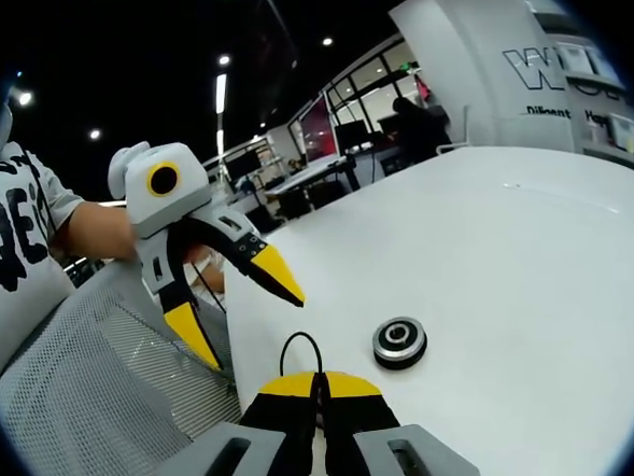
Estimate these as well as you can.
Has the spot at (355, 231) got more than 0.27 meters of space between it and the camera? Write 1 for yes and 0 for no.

1

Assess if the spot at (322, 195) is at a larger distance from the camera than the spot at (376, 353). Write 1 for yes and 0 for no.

1

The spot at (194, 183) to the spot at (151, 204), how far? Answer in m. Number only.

0.040

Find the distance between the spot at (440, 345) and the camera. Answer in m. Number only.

0.146

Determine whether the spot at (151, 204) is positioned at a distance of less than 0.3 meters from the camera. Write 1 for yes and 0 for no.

1

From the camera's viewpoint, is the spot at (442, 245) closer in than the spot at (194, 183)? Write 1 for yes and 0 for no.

0

